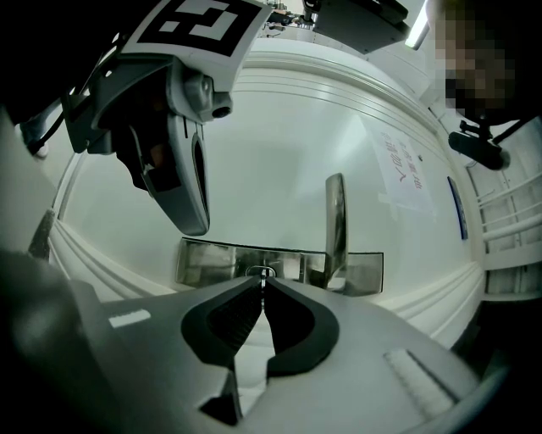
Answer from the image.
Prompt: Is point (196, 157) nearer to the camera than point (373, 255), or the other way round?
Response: point (196, 157)

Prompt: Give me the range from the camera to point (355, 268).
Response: 165 mm

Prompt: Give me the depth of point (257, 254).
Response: 168 mm

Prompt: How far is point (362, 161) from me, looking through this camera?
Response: 227 mm

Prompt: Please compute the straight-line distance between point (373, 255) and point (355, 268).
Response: 43 mm

